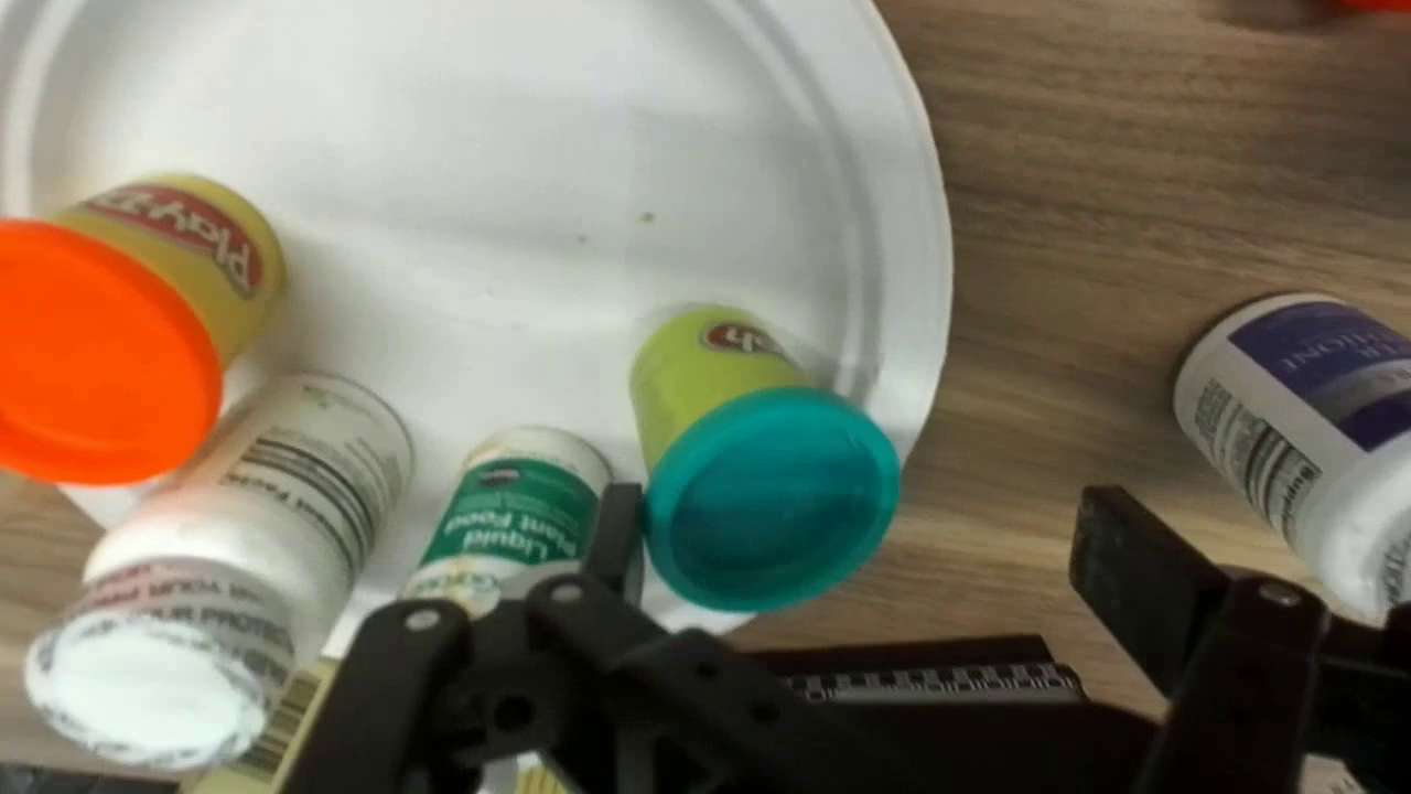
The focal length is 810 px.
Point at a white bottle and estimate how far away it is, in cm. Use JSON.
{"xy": [169, 657], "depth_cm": 13.9}
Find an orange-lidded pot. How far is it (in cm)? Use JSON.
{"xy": [139, 277], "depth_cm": 13.8}
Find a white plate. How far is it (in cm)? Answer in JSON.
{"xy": [531, 169], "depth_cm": 17.7}
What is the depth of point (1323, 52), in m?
0.167
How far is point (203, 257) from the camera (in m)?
0.158
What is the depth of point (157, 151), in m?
0.174
